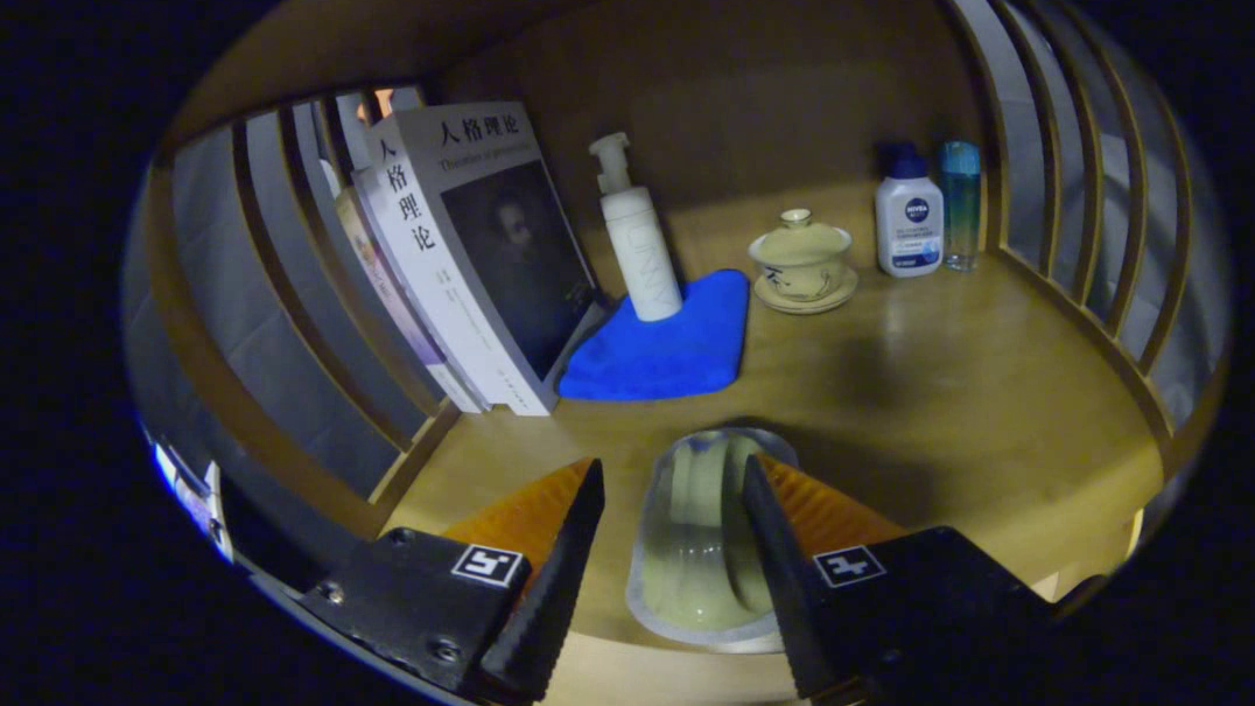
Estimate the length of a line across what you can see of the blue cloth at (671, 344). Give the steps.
Real size ≈ 14.6 cm
Endpoints: (561, 378), (744, 322)
Size in pixels = √((744 − 561)² + (378 − 322)²) = 191 px
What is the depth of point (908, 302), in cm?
26.9
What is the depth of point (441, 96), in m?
0.27
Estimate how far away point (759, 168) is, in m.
0.30
